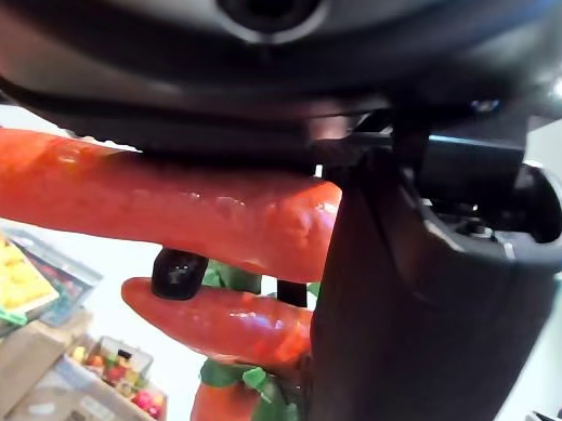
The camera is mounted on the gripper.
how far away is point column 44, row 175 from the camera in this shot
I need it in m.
0.090m
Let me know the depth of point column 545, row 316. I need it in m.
0.046m
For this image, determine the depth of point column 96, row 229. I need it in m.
0.094m
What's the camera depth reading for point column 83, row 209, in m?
0.091m
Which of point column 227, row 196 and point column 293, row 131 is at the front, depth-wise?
point column 293, row 131
